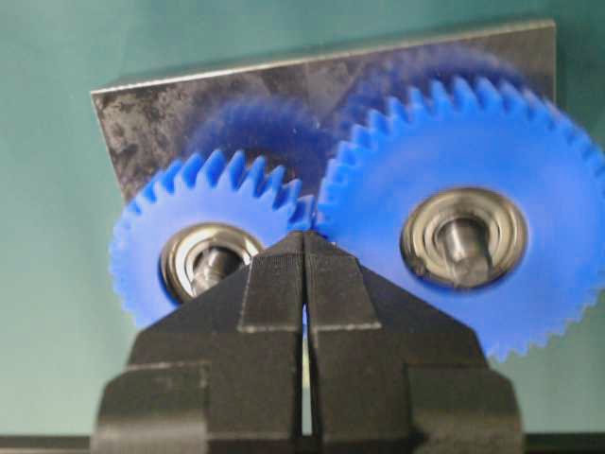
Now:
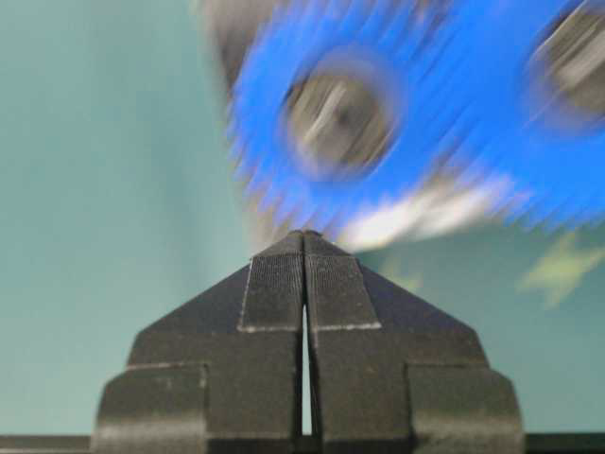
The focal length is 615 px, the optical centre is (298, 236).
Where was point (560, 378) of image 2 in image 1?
hidden
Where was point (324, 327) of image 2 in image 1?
on the gripper
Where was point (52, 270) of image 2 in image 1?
out of view
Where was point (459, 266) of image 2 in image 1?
hidden
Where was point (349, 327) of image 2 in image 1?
on the gripper
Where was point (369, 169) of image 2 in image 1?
hidden
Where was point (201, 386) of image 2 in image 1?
on the gripper
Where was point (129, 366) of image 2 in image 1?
on the gripper
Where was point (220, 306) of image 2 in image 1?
on the gripper
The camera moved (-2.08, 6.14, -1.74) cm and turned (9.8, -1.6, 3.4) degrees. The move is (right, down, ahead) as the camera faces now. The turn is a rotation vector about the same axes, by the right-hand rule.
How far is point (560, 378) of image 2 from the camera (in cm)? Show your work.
In image 1: hidden, so can't triangulate
Depth ~ 27.2 cm
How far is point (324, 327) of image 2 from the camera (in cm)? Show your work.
In image 1: it moves with the camera, so can't triangulate
Depth ~ 9.9 cm
